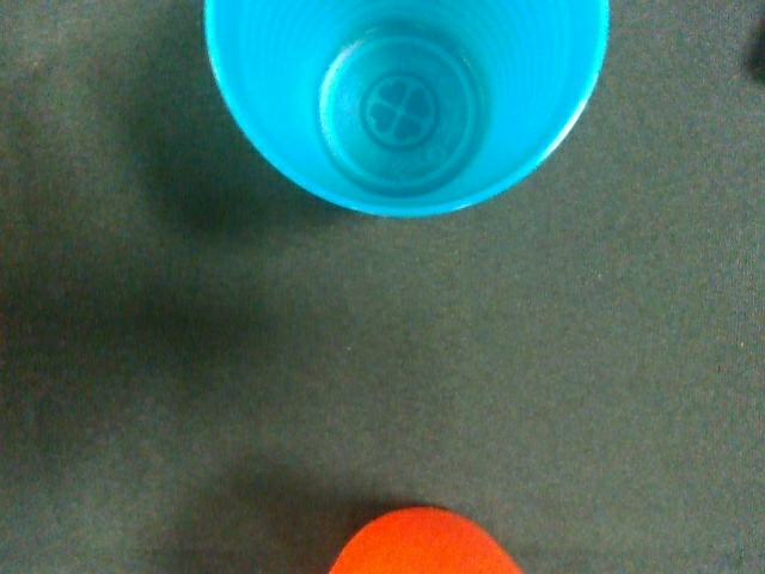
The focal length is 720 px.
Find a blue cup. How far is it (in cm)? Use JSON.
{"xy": [404, 108], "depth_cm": 22.0}
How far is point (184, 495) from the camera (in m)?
0.226
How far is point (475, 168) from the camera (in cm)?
20.1
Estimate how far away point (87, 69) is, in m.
0.223
